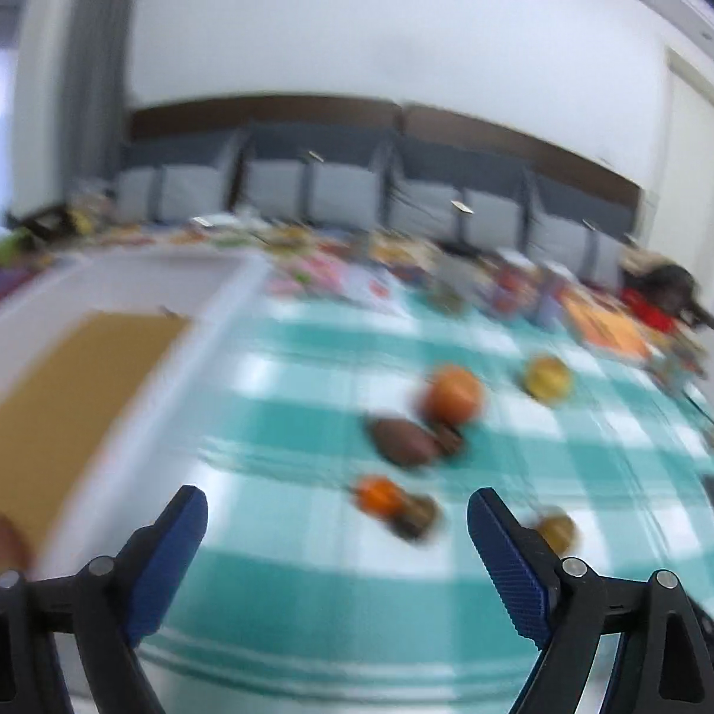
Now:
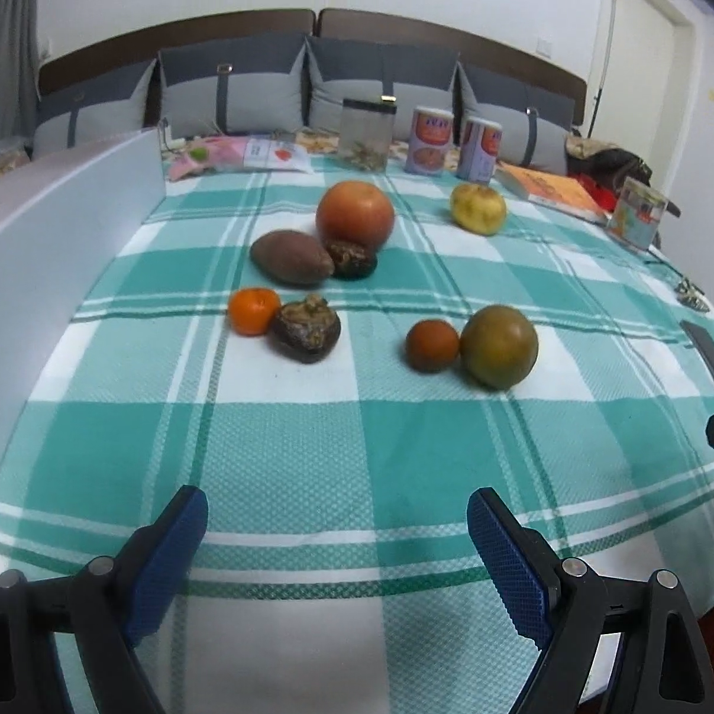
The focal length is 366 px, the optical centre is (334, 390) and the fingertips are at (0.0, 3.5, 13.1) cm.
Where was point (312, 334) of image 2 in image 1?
[424, 528]
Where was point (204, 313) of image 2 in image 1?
[331, 485]
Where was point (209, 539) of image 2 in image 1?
[341, 670]
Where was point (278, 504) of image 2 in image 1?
[391, 646]
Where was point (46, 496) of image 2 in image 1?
[211, 628]
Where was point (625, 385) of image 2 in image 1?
[640, 556]
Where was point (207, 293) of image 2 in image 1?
[328, 458]
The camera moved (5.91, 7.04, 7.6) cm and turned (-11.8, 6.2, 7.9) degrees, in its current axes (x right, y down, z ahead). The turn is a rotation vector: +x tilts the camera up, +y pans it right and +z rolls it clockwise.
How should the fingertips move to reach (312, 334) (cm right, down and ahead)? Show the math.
Same point in image 1: (424, 528)
Lens distortion: too large to triangulate
Estimated depth: about 19.9 cm
Right of the camera = (x - centre x) * depth / focal length = (312 - 334) * 19.9 / 366 = -1.2 cm
Down from the camera = (y - centre y) * depth / focal length = (334 - 390) * 19.9 / 366 = -3.0 cm
Offset = (right, down, depth) - fingertips = (-1.2, -3.0, 19.9) - (0.0, 3.5, 13.1) = (-1.2, -6.5, 6.8) cm
Between the fingers? no
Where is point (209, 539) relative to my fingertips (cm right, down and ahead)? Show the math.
Same point in image 1: (341, 670)
Lens distortion: too large to triangulate
Estimated depth: about 13.8 cm
Right of the camera: about -5.3 cm
Down from the camera: about 6.3 cm
Offset = (right, down, depth) - fingertips = (-5.3, 6.3, 13.8) - (0.0, 3.5, 13.1) = (-5.3, 2.8, 0.7) cm
Between the fingers? no
